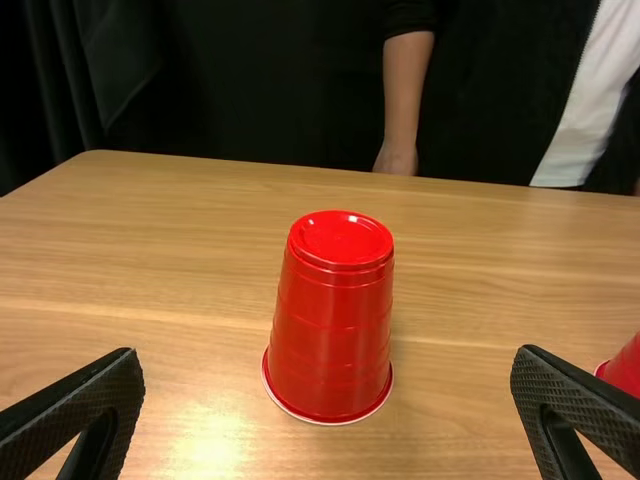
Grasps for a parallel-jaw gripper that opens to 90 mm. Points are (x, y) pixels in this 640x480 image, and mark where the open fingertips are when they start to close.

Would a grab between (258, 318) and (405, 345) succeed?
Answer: No

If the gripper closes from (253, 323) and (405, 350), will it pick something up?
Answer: No

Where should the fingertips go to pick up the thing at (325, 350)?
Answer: [[263, 279], [409, 296]]

